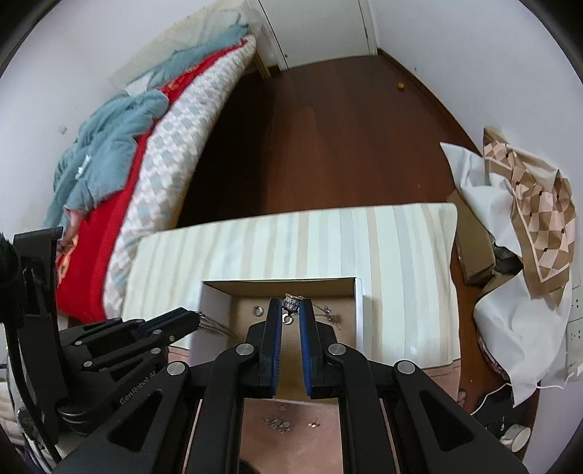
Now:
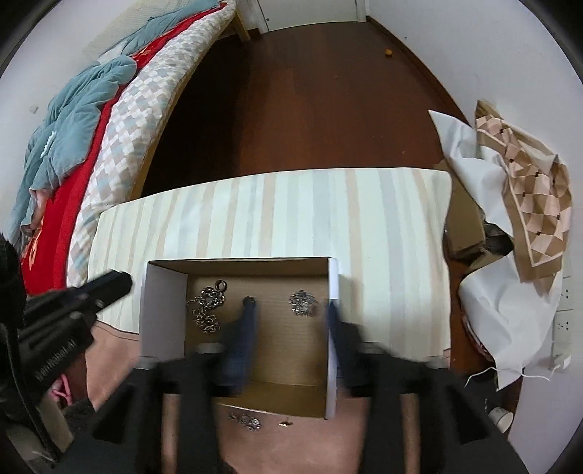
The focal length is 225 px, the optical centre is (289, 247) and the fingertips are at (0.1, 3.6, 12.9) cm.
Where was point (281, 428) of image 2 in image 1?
[310, 429]
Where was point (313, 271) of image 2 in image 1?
[341, 292]
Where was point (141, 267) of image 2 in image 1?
[186, 288]
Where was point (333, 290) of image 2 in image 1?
[359, 308]
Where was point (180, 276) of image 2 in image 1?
[225, 296]
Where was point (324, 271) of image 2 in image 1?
[351, 291]
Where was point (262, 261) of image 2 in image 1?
[299, 281]
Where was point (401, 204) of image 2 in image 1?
[412, 235]
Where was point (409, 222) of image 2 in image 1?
[419, 250]
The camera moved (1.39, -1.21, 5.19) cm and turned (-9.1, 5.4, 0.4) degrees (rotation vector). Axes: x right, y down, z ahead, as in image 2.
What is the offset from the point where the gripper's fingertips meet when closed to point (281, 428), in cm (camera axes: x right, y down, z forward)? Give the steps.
Match in image 1: (310, 429)
Lens distortion: noticeable, but triangulation still works here
With the camera's turn undone = (310, 429) rotated by (9.1, -5.4, -0.4) degrees = (289, 376)
Disparity in y = 376 − 428 = -52 px
Pixels from centre = 376 − 247 = 129 px
Depth = (focal length × move down − pixels from centre × move ahead) / disparity = (225 × (-1.21) − 129 × 5.19) / (-52) = (-272.25 − 669.51) / (-52) = -941.76 / (-52) = 18.1 cm
Right of the camera ≈ -0.9 cm
Down from the camera ≈ 19.2 cm
From the fingertips = (right, down, depth) − fingertips = (-0.9, 19.2, 18.1) − (0.1, 3.6, 12.9) = (-1.0, 15.6, 5.2) cm
Between the fingers? no
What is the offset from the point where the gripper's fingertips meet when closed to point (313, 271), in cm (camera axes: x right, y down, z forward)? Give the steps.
Match in image 1: (341, 292)
Lens distortion: too large to triangulate
Depth ≈ 19.9 cm
Right of the camera = (x − centre x) × depth / focal length = (313 − 289) × 19.9 / 225 = 2.1 cm
Down from the camera = (y − centre y) × depth / focal length = (271 − 247) × 19.9 / 225 = 2.1 cm
From the fingertips = (right, down, depth) − fingertips = (2.1, 2.1, 19.9) − (0.1, 3.6, 12.9) = (2.0, -1.5, 7.0) cm
Between the fingers? no
